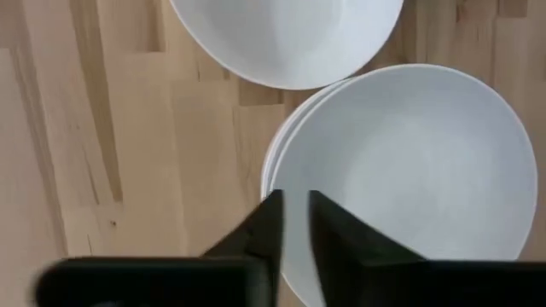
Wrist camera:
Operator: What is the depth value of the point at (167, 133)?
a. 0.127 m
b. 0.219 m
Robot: b. 0.219 m
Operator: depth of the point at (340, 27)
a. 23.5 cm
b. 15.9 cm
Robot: a. 23.5 cm
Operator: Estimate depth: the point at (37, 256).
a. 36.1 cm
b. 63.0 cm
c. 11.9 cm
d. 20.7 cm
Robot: d. 20.7 cm
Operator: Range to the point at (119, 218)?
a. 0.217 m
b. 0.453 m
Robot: a. 0.217 m
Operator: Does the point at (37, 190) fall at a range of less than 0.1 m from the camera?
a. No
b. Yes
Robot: a. No
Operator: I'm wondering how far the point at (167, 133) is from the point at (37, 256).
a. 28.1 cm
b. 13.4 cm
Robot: b. 13.4 cm
